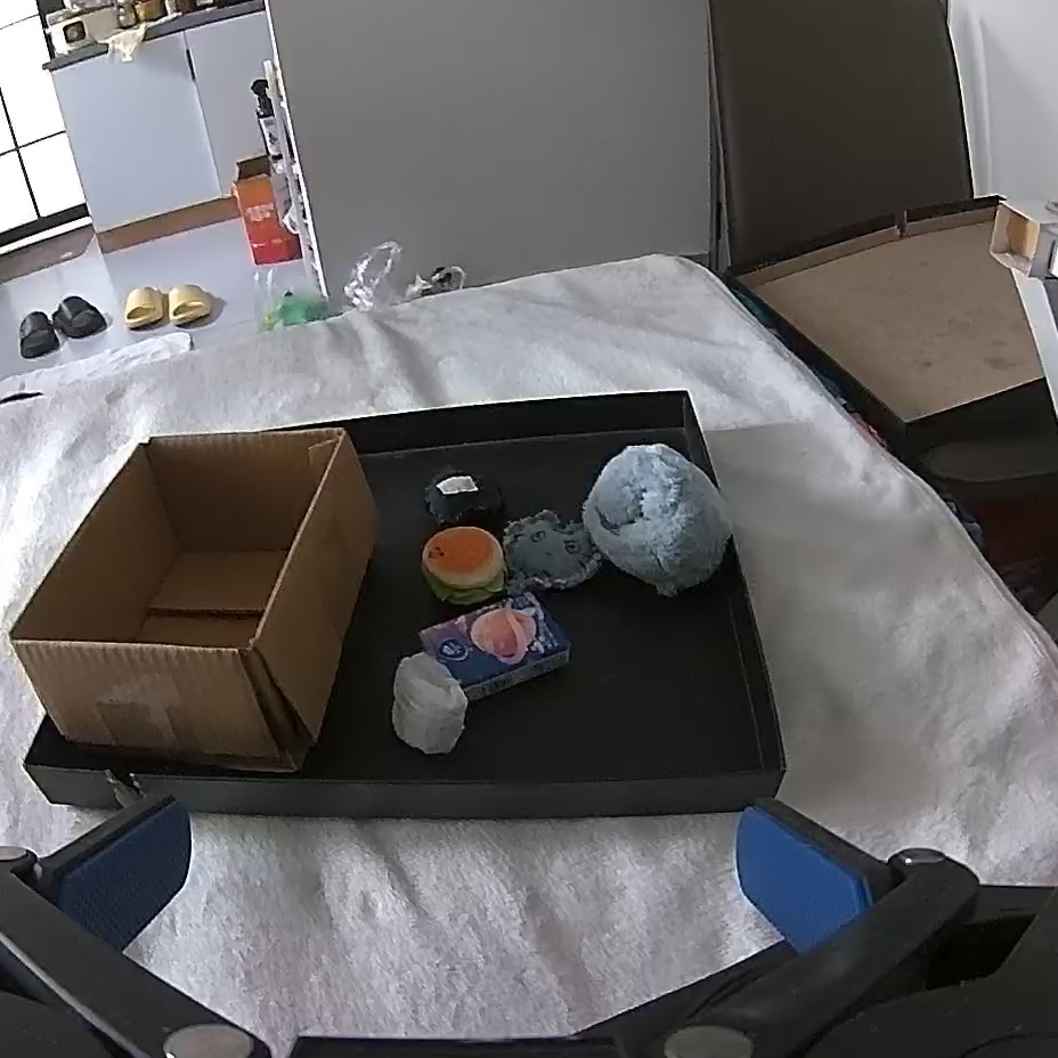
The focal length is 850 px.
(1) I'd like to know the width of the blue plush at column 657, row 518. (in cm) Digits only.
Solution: 8.9
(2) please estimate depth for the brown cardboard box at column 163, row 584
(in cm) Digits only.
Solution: 56.3
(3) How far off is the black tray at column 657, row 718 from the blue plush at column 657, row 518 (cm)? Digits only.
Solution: 11.7
